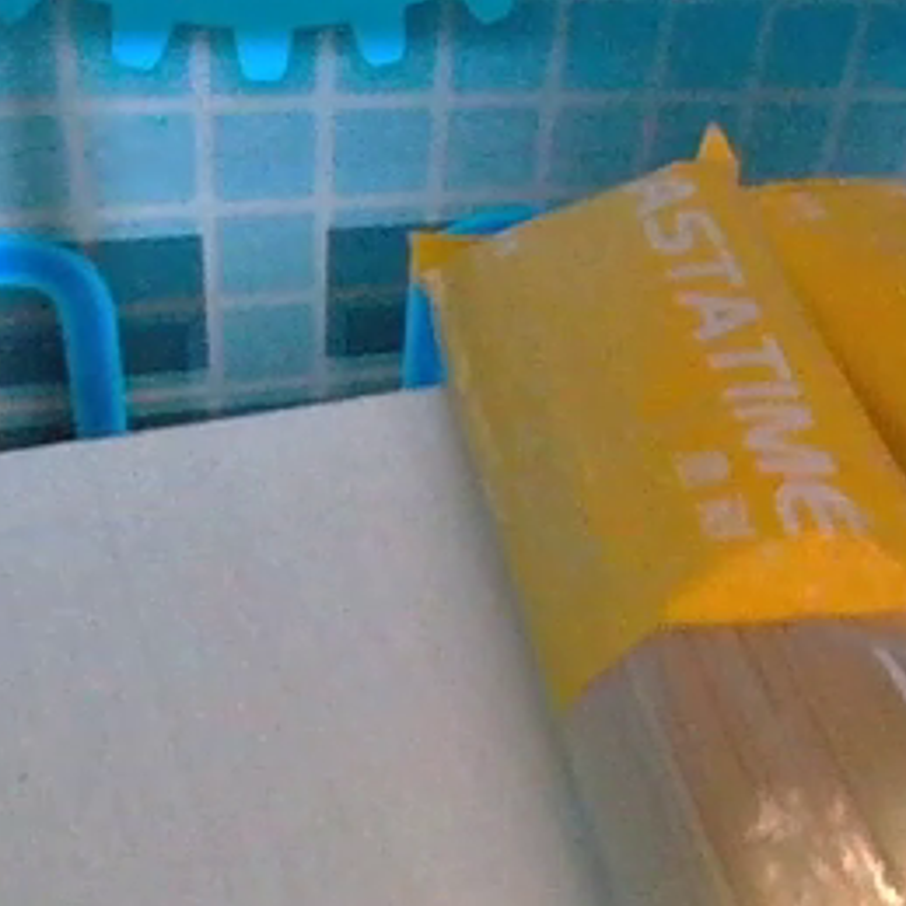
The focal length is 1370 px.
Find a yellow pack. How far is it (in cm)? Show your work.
Position in the image: (680, 459)
Edge pixels: (486, 487), (839, 374)
Apparent size = √((839 - 486)² + (487 - 374)²) = 371 px
True size ≈ 7.3 cm
Distance = focal length · true size / apparent size = 1370 · 7.3 / 371 = 27.0 cm
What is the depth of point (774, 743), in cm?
20.5
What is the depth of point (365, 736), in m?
0.228
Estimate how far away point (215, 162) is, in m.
0.425
